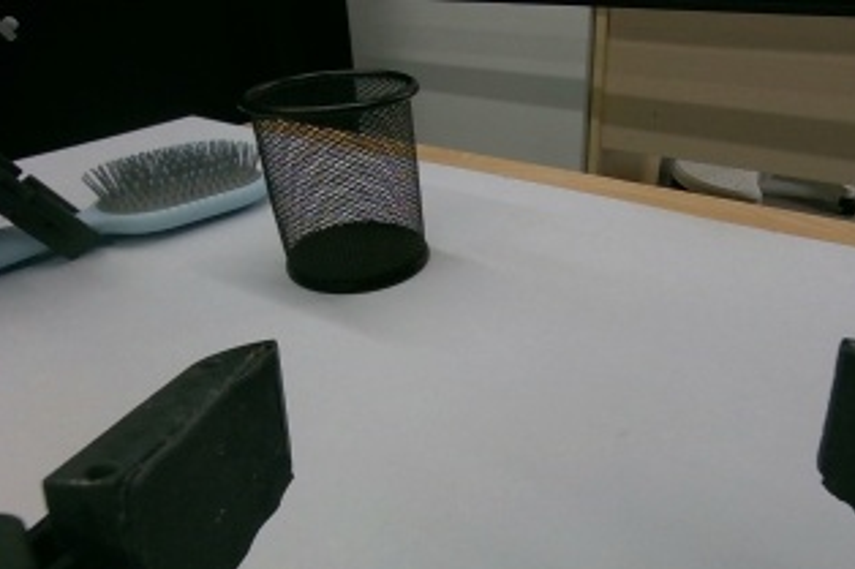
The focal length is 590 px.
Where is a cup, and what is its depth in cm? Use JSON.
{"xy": [333, 129], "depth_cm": 27.2}
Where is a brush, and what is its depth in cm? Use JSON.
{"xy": [164, 189], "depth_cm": 39.8}
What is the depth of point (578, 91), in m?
1.448
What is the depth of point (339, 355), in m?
0.271
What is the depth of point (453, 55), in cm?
155.2
